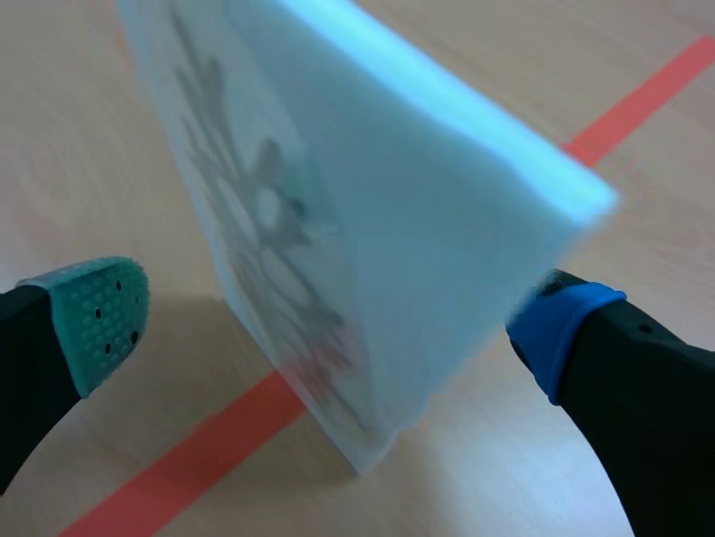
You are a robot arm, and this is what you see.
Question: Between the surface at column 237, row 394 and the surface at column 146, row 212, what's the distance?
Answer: It's about 10.5 centimeters.

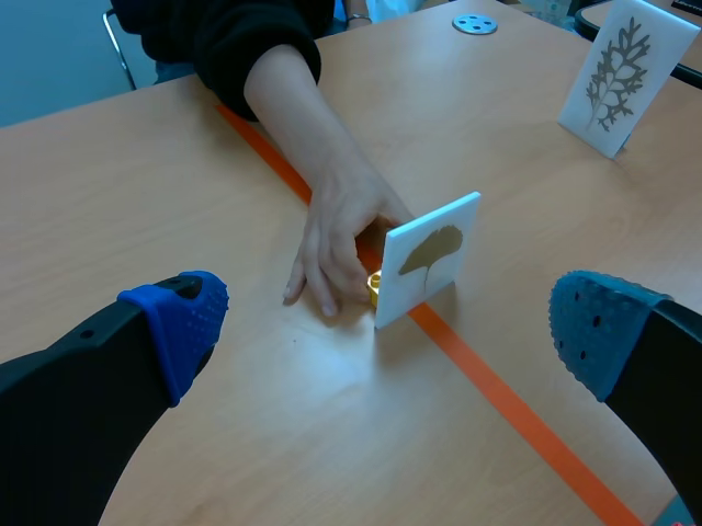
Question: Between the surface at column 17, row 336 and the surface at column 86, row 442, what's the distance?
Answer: It's about 34.9 centimeters.

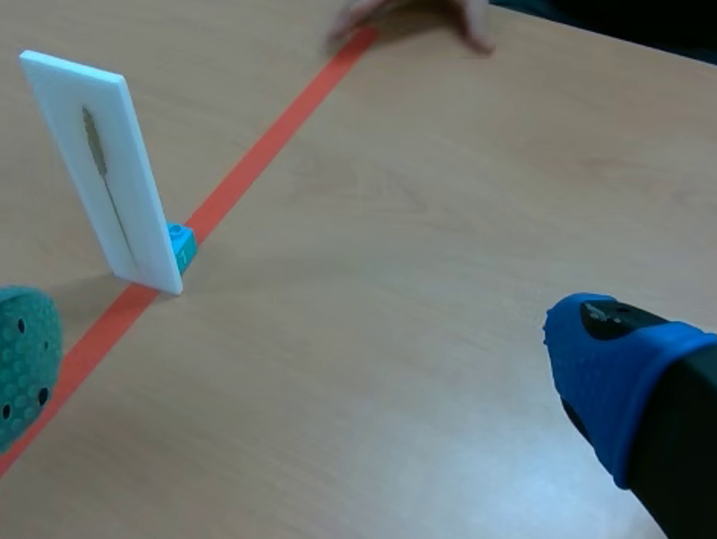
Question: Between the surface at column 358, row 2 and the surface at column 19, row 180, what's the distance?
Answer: It's about 31.3 centimeters.

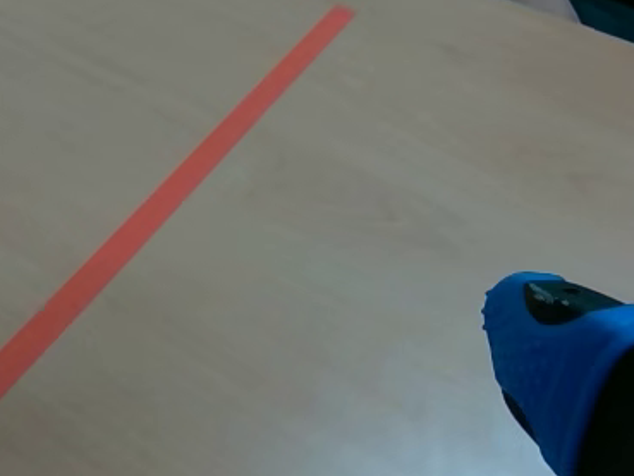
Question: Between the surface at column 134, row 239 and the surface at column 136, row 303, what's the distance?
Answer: It's about 4.5 centimeters.

